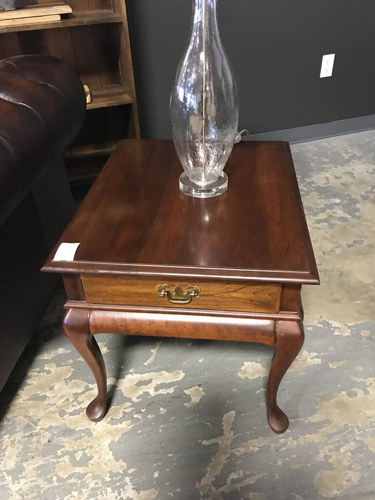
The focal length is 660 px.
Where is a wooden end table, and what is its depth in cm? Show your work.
Pixel: (190, 257)
Edges: (42, 269), (312, 252)
Apparent size = √((312 - 42)² + (269 - 252)²) = 271 px
Physical size ≈ 61.9 cm
Depth = focal length · physical size / apparent size = 660 · 61.9 / 271 = 150.8 cm
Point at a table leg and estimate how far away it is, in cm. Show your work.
Pixel: (90, 356)
Edges: (75, 309), (104, 415)
Apparent size = √((104 - 75)² + (415 - 309)²) = 110 px
Physical size ≈ 26.6 cm
Depth = focal length · physical size / apparent size = 660 · 26.6 / 110 = 159.6 cm
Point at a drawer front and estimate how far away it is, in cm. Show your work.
Pixel: (180, 294)
Edges: (83, 286), (278, 299)
Apparent size = √((278 - 83)² + (299 - 286)²) = 195 px
Physical size ≈ 43.5 cm
Depth = focal length · physical size / apparent size = 660 · 43.5 / 195 = 147.2 cm
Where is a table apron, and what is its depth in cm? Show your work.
Pixel: (182, 326)
Edges: (90, 320), (274, 331)
Apparent size = √((274 - 90)² + (331 - 320)²) = 184 px
Physical size ≈ 42.4 cm
Depth = focal length · physical size / apparent size = 660 · 42.4 / 184 = 152.1 cm
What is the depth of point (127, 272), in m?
1.434
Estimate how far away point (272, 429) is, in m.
1.693
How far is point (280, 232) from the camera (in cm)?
151.3
